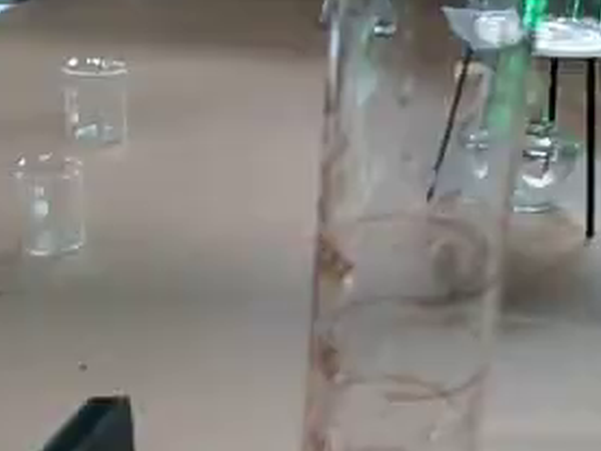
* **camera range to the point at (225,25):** 112.6cm.
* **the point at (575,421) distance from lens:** 38.7cm.
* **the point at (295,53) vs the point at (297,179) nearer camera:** The point at (297,179).
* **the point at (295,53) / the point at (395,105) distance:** 90.7cm.
